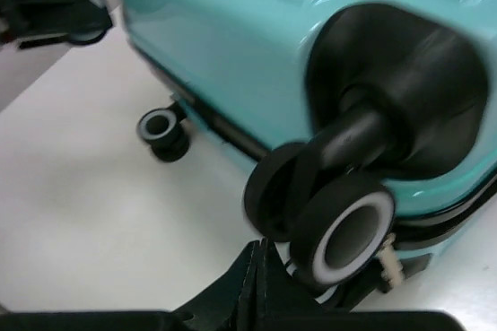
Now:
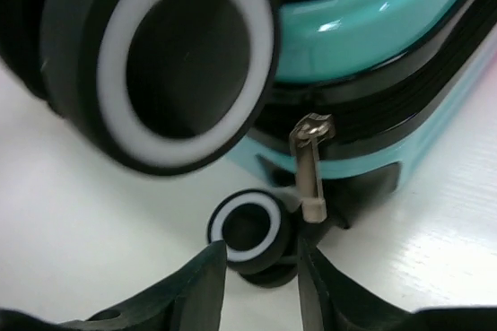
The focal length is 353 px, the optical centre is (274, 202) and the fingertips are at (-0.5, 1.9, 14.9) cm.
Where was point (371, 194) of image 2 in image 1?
[408, 269]
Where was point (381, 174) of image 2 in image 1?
[418, 259]
